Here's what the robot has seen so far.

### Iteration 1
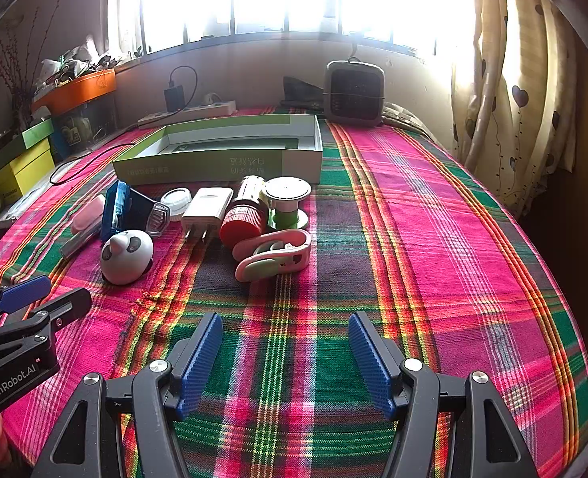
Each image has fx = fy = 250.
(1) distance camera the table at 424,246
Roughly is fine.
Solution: 7 in
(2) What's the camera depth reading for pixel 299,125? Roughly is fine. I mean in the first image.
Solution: 13 in
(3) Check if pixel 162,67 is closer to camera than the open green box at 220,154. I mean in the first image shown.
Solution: nope

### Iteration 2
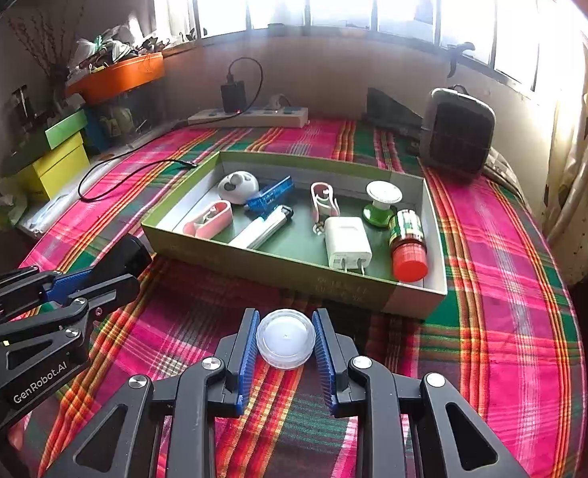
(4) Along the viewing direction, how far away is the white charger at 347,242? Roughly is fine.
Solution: 7 in

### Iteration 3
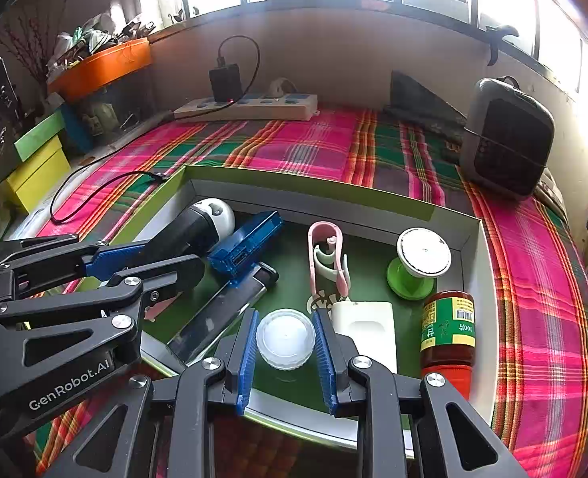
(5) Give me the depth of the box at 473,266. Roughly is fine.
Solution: 5 in
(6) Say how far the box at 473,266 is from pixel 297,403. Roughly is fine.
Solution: 5 in
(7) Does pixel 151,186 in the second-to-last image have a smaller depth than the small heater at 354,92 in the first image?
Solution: yep
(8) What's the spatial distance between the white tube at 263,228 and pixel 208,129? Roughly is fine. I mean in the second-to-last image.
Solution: 15 in

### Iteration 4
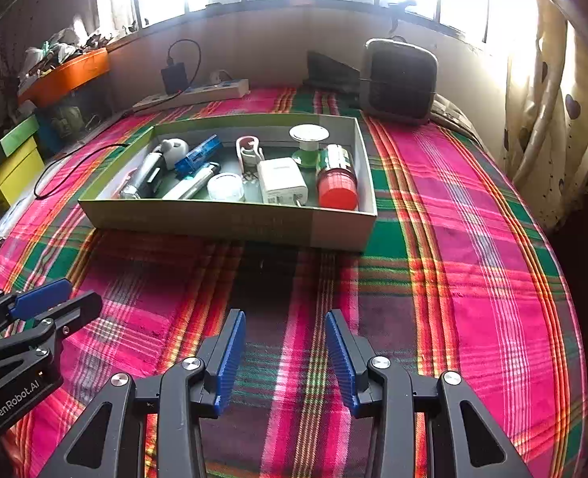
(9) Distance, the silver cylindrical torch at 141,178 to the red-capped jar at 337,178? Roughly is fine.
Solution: 6 in
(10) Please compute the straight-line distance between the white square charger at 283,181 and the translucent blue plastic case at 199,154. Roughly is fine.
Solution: 4 in
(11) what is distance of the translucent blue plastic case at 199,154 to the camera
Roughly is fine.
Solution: 8 in
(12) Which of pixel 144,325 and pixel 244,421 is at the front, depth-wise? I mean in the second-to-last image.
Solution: pixel 244,421
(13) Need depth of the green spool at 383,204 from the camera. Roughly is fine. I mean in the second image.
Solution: 8 in
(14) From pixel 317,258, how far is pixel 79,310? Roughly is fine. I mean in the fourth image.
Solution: 6 in
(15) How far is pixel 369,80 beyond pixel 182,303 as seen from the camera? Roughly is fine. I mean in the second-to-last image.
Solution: 8 in
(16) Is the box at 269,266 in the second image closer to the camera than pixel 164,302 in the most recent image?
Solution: nope
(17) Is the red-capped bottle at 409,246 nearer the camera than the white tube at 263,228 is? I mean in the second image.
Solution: yep
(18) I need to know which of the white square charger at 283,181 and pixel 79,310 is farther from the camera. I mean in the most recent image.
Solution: the white square charger at 283,181
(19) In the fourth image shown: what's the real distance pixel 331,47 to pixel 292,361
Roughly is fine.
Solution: 22 in
